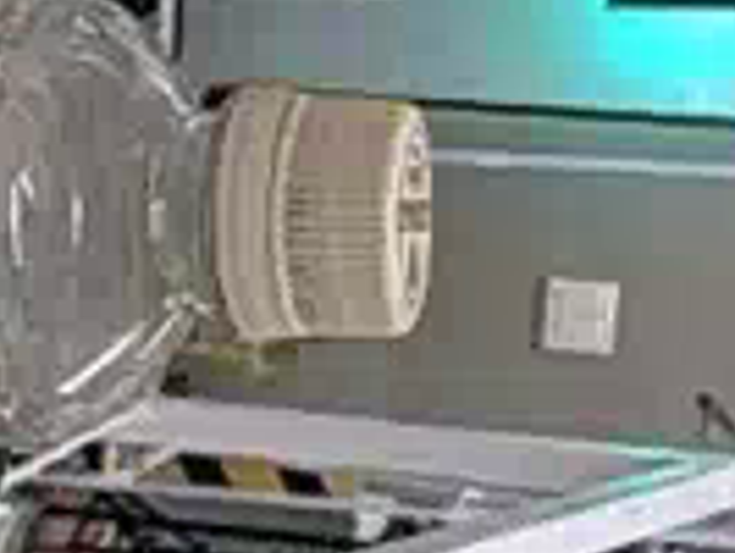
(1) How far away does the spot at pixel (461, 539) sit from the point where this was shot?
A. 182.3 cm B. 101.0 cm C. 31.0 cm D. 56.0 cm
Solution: C
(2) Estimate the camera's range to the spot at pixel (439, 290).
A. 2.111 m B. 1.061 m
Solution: A
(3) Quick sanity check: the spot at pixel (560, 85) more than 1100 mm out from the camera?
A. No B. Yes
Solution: B
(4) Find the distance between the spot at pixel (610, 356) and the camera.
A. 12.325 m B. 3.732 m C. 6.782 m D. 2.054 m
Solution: D
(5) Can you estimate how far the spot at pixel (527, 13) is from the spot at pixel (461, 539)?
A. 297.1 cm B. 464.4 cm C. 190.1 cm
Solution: C
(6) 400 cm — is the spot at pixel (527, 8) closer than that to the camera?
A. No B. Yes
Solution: B
